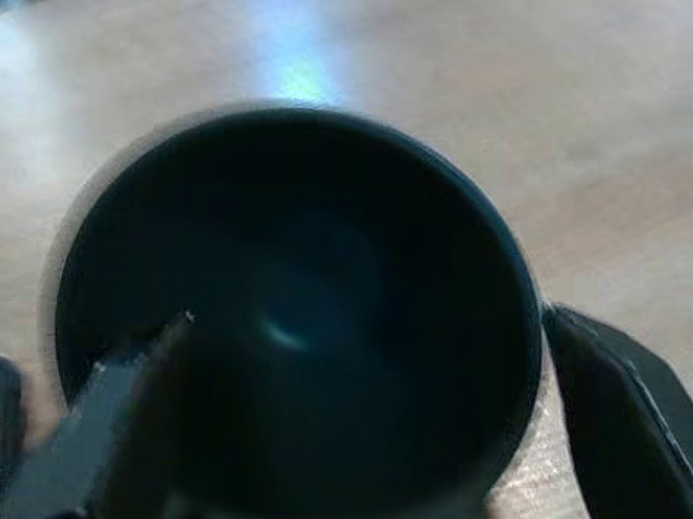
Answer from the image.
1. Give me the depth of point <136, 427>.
~7.5 centimetres.
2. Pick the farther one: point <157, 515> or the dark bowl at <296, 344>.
The dark bowl at <296, 344>.
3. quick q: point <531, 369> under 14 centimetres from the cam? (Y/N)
Y.
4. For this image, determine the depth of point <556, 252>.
~19.1 centimetres.
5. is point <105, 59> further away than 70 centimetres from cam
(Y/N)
N.
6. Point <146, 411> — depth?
~7.9 centimetres.
